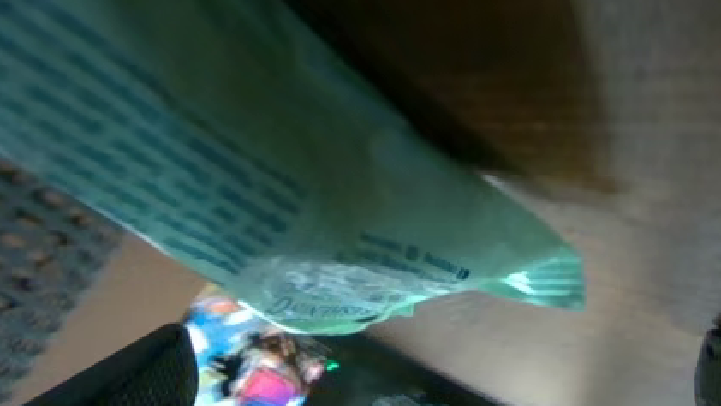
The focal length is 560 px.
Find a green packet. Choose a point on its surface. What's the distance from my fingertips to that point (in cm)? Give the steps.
Where the fingertips would meet: pixel (444, 356), depth ≈ 9.5 cm
Green packet: pixel (105, 50), depth ≈ 6.1 cm
Ahead = object depth - fingertip depth = 6.1 - 9.5 = -3.4 cm
Right of the fingertips ≈ -3.7 cm
Down from the fingertips ≈ -4.6 cm
Total distance = √(ahead² + right² + down²) = √((-3.4)² + (-3.7)² + (-4.6)²) = 6.8 cm
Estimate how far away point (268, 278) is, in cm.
8.1
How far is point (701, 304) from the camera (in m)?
0.097
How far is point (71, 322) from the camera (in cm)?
52.5
